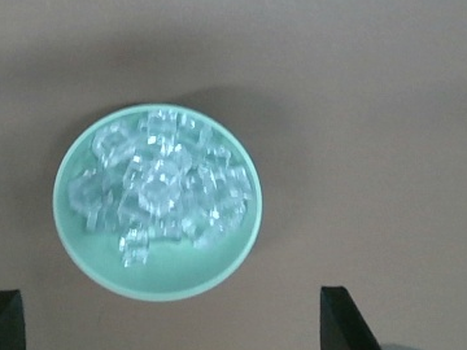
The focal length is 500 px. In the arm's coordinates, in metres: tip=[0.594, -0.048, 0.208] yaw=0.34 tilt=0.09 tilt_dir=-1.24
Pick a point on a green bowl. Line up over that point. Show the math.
Green bowl: at (180, 271)
Where the gripper would land: (186, 149)
Gap right in the picture ≈ -0.005 m
Gap up in the picture ≈ -0.090 m
Picture right, in the arm's axes = (cos(yaw), sin(yaw)) = (cos(0.34), sin(0.34)) = (0.943, 0.333)
Picture up, in the arm's axes = (-sin(yaw), cos(yaw)) = (-0.333, 0.943)
Move = gap right · picture right + gap up · picture up = -0.005 · (0.943, 0.333) + (-0.090) · (-0.333, 0.943) = (0.025, -0.087) m
New position = tip + move = (0.594, -0.048) + (0.025, -0.087) = (0.619, -0.135) m
Distance to move = √(0.025² + (-0.087)²) = 0.091 m
Lined up before the move (within 0.02 m)? 0.091 ≥ 0.02, so no
